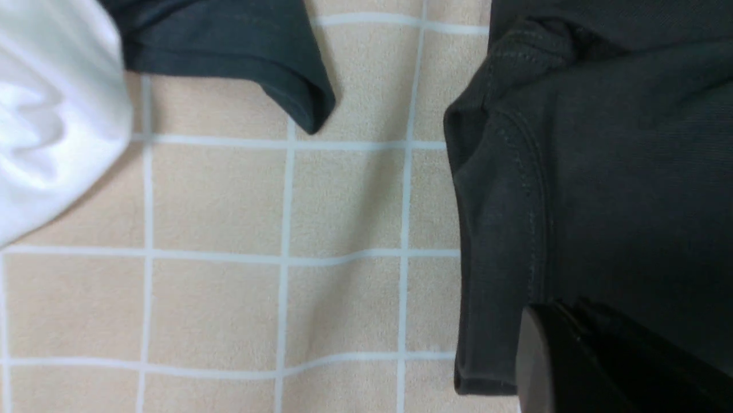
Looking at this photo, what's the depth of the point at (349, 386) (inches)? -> 7.4 inches
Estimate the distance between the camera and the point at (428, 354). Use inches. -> 7.5 inches
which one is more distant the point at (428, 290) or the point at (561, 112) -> The point at (428, 290)
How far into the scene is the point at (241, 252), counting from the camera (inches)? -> 6.9 inches
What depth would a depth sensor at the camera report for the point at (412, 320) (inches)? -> 7.4 inches
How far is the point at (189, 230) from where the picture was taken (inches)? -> 6.8 inches
